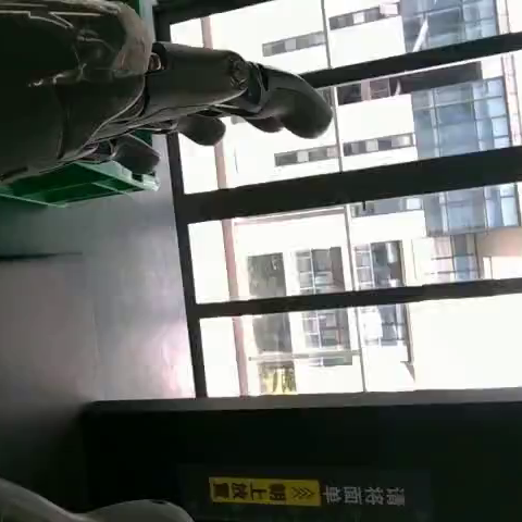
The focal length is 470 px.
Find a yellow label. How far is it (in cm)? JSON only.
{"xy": [272, 492], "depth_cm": 38.4}
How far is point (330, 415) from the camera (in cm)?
37.5
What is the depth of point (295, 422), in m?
0.382
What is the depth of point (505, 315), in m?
2.052
